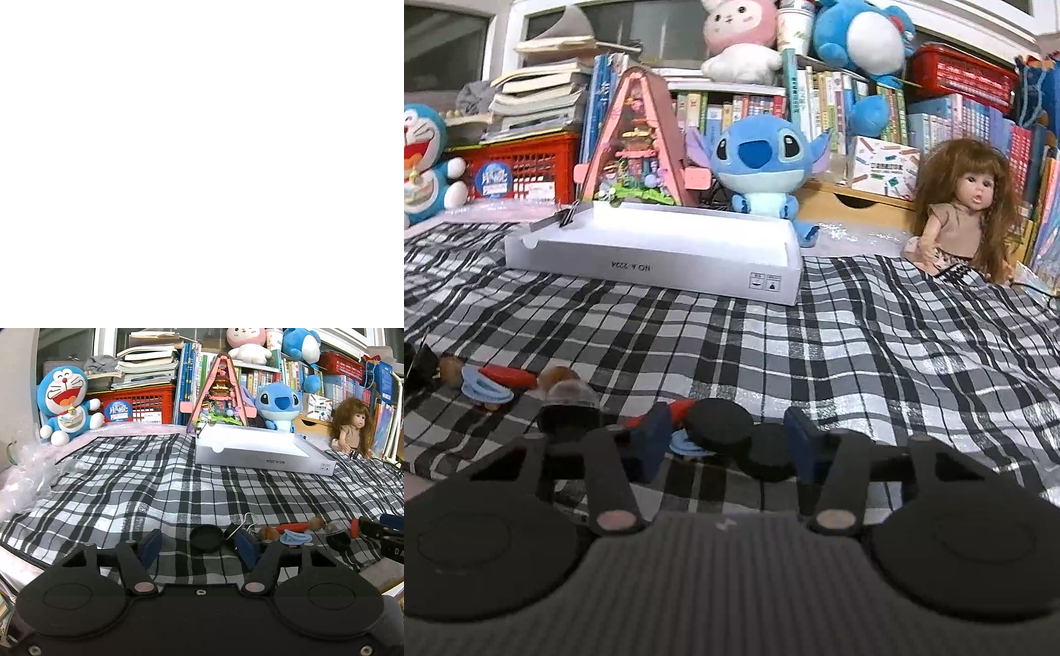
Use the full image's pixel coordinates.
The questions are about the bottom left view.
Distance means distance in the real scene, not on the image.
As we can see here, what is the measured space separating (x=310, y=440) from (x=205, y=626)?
0.711 metres

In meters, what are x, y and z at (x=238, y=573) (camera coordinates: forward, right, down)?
(0.152, 0.033, 0.076)

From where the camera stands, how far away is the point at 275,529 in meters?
0.198

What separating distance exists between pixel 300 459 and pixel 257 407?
10.98 inches

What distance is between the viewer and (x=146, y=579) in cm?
6.3

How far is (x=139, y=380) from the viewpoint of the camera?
50.9 centimetres

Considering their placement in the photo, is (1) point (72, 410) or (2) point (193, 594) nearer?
(2) point (193, 594)

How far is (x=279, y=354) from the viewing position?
0.521m

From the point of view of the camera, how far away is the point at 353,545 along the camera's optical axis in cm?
17.2

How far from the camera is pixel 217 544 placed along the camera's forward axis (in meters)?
0.173

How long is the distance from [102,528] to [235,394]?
474 mm

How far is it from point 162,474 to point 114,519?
122 mm

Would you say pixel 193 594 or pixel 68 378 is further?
pixel 68 378

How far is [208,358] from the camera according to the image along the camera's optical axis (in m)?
0.523

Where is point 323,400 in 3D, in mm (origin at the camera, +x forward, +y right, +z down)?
(559, 475, -337)

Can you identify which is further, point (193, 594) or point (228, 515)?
point (228, 515)

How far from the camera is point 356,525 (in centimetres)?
19.0
